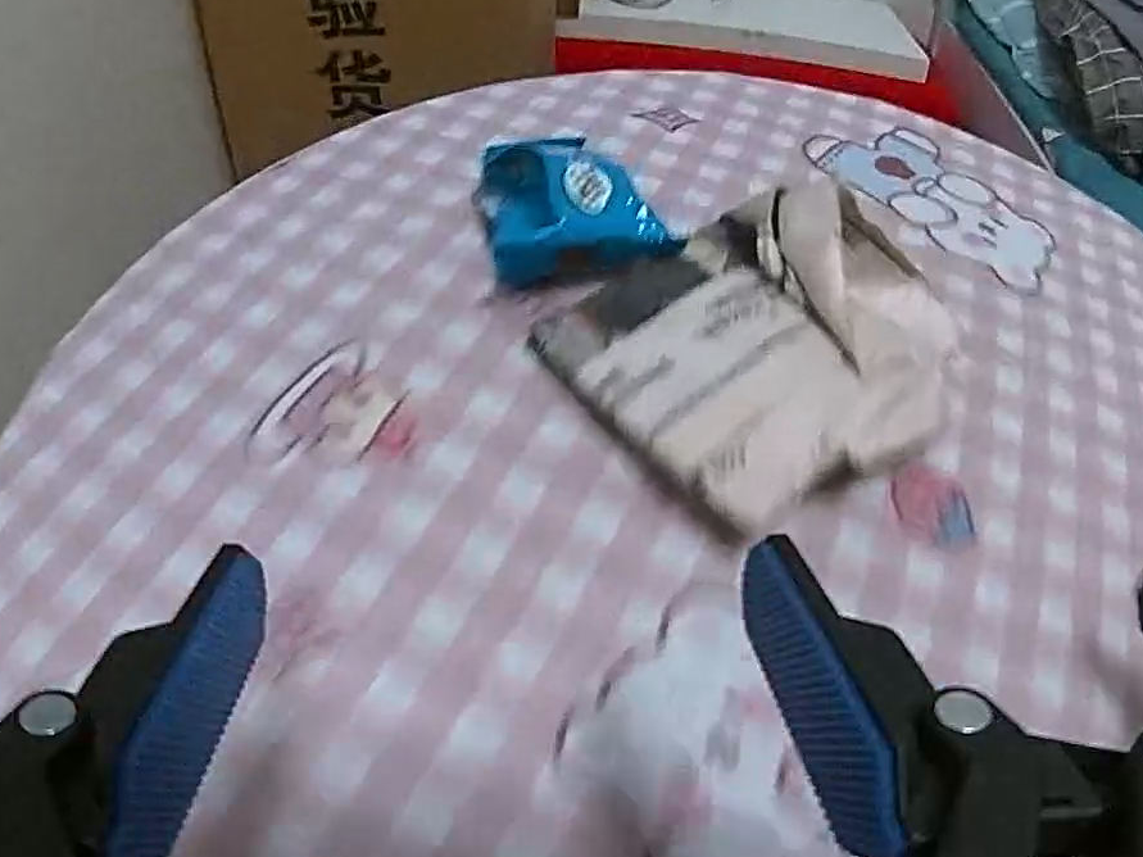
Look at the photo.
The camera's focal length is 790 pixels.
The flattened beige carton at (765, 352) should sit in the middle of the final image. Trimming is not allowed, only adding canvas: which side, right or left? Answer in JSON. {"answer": "right"}
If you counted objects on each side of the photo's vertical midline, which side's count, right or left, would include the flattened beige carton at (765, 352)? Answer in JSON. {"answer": "right"}
